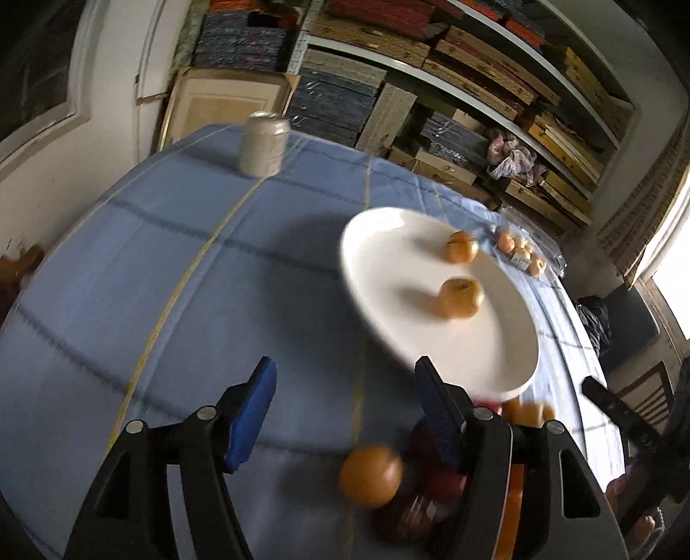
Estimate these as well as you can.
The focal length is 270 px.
* **estimated depth of the spot at [213, 91]:** 86.0 centimetres
* **depth reading for the spot at [342, 119]:** 108.9 centimetres
* **the spot at [462, 267] depth:** 34.2 centimetres
* **the spot at [308, 310] distance from lens:** 22.3 centimetres
